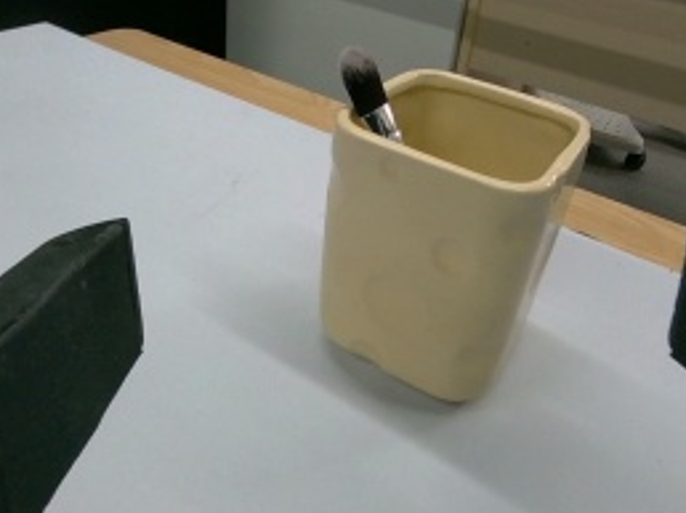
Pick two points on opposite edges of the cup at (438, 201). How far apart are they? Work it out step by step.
Physical size ≈ 12.6 cm
Endpoints: (380, 365), (481, 82)
Size in the image = sqrt((481 - 380)^2 + (365 - 82)^2) = 300 px
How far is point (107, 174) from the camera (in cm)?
36.2
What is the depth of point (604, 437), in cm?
23.1
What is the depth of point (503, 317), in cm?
20.8
